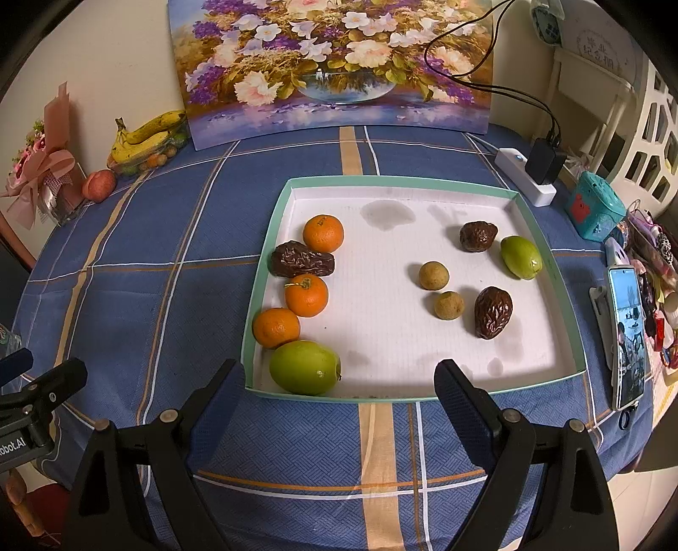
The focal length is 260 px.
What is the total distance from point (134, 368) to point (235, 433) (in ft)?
0.44

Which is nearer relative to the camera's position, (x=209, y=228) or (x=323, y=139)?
(x=209, y=228)

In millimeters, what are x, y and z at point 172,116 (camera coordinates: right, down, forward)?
(-325, -343, 347)

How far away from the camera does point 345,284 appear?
0.760 feet

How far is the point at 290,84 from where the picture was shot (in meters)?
0.34

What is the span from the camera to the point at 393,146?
349 mm

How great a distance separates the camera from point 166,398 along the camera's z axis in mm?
183

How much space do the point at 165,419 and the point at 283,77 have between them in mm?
485

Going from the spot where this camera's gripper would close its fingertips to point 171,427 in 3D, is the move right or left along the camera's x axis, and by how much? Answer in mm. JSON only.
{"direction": "left", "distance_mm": 53}

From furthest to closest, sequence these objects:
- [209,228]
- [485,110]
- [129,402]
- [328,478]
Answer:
[485,110]
[209,228]
[129,402]
[328,478]

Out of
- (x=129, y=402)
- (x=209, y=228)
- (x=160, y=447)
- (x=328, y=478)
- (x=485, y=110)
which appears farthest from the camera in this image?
(x=485, y=110)

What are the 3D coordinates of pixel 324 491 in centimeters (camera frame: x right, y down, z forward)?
(-0.9, 14.3, 14.5)

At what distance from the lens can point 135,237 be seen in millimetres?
293

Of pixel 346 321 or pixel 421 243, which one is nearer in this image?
pixel 346 321

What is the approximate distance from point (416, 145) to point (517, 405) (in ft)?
1.25

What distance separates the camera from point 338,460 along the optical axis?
0.16 meters

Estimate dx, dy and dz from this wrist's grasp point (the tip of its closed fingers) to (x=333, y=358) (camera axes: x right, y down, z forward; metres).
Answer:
(-0.004, 0.008, 0.039)

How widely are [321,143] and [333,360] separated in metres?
0.34

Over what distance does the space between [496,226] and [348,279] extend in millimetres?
194

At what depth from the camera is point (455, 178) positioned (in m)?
0.31

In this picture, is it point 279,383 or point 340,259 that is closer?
point 279,383

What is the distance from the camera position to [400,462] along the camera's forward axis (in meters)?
0.15

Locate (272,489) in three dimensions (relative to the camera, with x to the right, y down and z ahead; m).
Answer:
(-0.048, 0.146, 0.146)

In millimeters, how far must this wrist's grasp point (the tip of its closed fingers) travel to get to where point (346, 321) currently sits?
85

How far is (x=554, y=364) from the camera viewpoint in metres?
0.17

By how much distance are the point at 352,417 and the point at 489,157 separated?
17.27 inches

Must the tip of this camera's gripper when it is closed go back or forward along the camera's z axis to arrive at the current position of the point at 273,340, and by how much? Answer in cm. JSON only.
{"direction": "forward", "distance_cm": 5.4}
